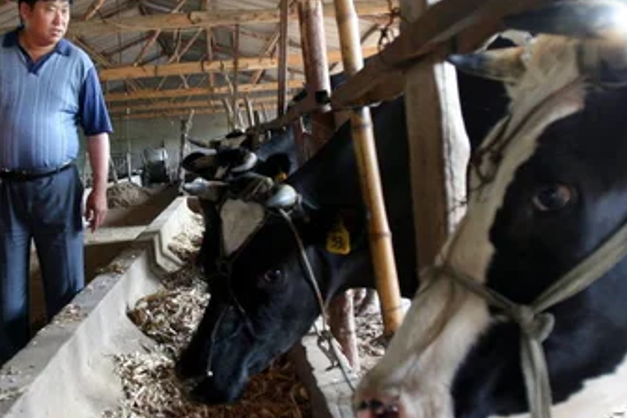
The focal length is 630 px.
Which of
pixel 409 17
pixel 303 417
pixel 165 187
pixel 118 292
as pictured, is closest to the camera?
pixel 409 17

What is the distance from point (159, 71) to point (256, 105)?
10717mm

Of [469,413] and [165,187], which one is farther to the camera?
[165,187]

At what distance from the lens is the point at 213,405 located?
252 cm

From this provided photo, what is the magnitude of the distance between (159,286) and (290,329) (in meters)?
2.43

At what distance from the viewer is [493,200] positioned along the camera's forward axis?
107cm

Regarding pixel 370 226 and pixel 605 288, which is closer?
pixel 605 288

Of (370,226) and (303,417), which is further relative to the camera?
(303,417)

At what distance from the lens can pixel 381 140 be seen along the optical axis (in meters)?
2.70

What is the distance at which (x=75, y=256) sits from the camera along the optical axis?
2.95m

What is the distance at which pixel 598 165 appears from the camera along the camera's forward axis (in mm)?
1024

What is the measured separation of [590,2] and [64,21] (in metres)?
2.38

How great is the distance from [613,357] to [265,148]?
389 cm

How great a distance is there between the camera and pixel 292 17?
1187cm

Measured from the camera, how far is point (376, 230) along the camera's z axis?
2187mm

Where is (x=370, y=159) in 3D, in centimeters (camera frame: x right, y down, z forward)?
(19, -17, 220)

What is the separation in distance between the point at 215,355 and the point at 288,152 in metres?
2.55

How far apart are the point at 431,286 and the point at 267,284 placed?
1.34 meters

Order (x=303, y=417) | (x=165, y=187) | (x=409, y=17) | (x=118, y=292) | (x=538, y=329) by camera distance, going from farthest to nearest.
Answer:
1. (x=165, y=187)
2. (x=118, y=292)
3. (x=303, y=417)
4. (x=409, y=17)
5. (x=538, y=329)

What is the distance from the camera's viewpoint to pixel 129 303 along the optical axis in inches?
148

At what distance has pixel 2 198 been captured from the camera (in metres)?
2.63

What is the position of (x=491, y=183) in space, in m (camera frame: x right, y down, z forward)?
(0.29, -0.04, 1.09)

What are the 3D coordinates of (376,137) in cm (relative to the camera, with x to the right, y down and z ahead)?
(26, -31, 276)
